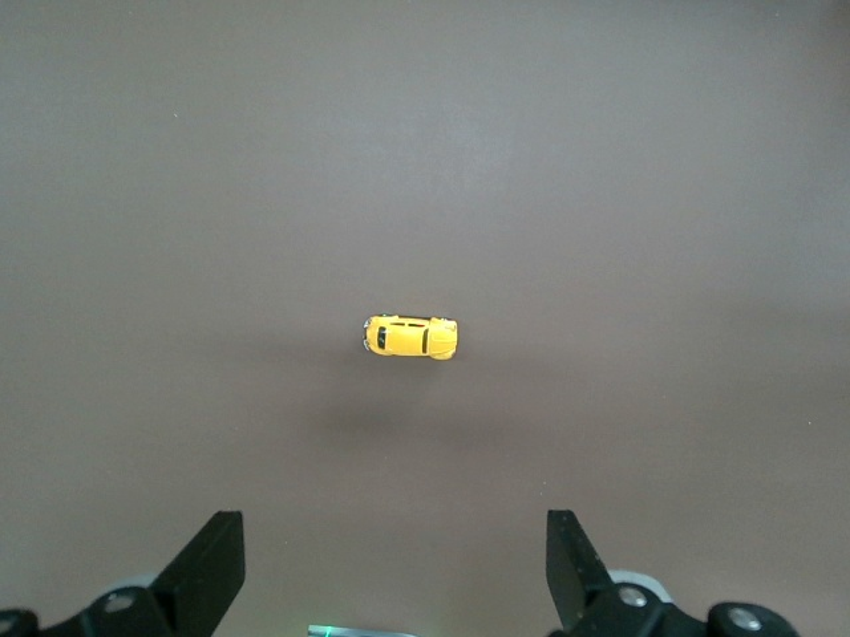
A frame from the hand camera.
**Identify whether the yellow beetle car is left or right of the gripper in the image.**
left

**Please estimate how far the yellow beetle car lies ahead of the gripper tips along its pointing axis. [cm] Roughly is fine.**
42 cm

